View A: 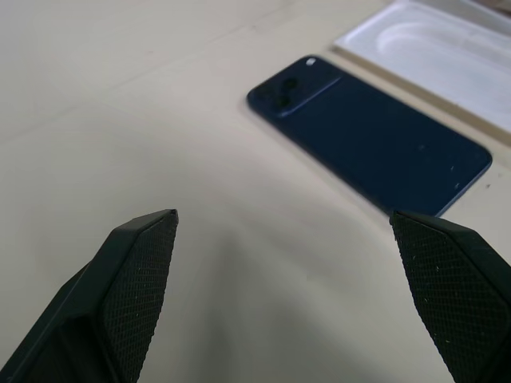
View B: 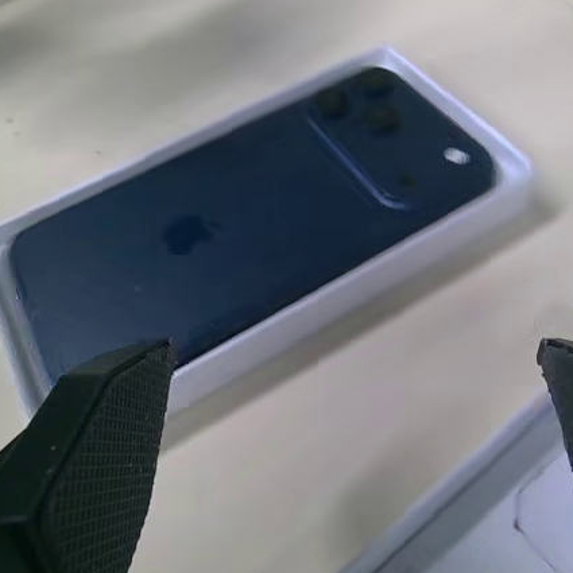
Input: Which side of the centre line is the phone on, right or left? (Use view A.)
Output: Right.
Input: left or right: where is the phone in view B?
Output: Left.
